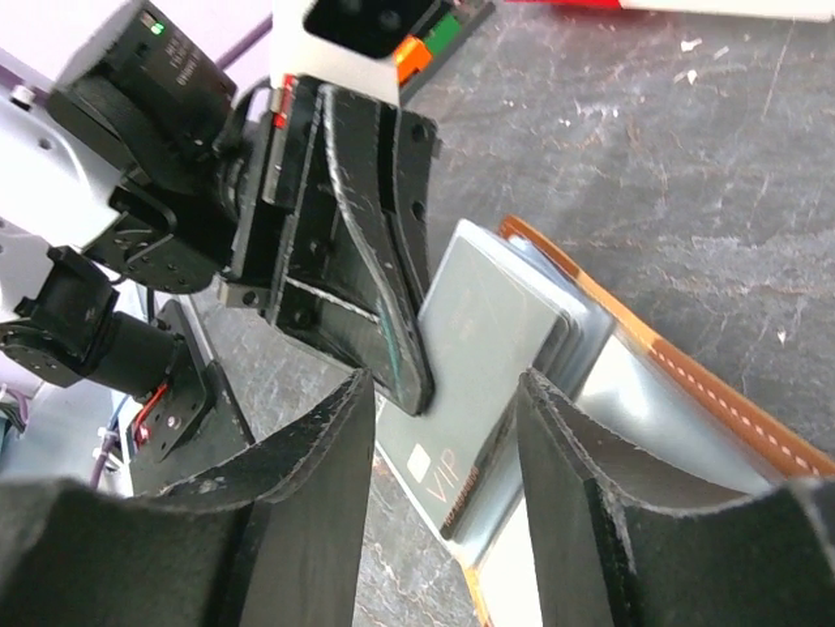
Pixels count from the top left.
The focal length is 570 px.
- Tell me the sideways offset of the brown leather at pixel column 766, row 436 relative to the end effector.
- It's 6.2 cm right.
